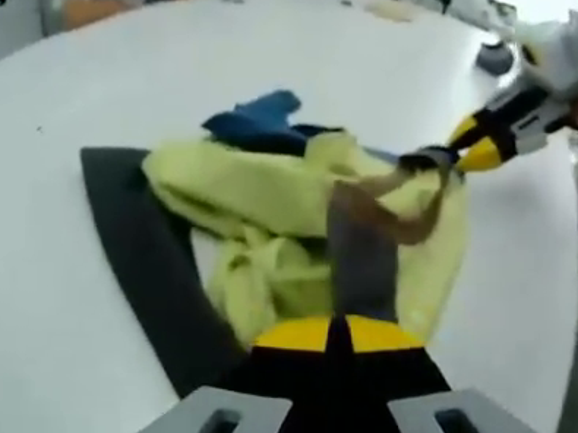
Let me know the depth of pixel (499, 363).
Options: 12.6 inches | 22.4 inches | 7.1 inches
7.1 inches
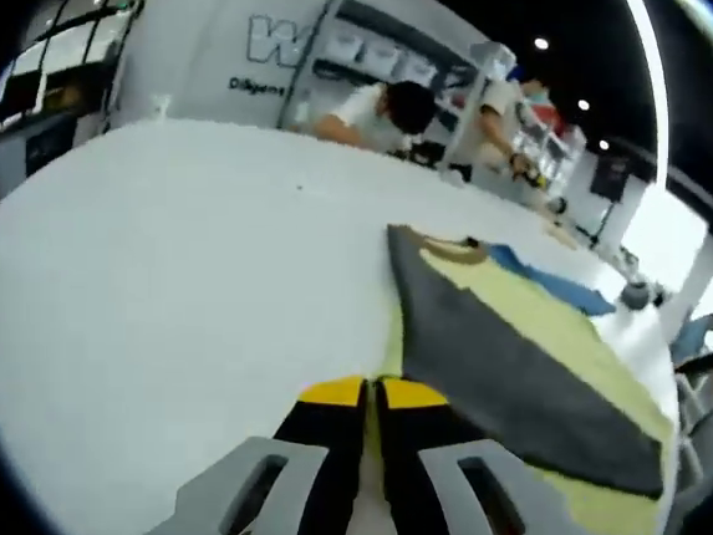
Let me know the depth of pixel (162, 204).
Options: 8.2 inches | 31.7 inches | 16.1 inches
8.2 inches
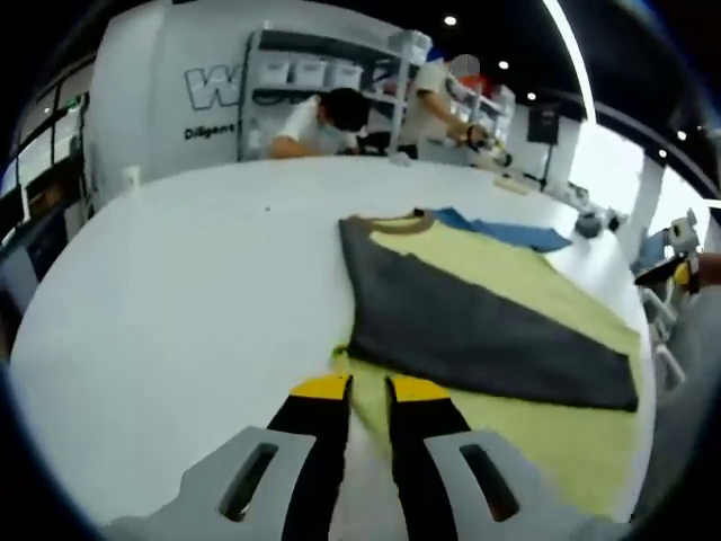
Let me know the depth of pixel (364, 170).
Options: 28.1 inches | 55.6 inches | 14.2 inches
28.1 inches
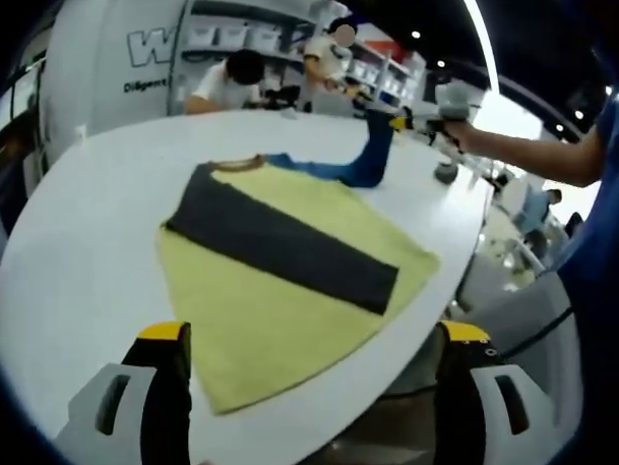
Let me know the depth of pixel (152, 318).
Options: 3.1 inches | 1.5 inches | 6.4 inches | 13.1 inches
6.4 inches
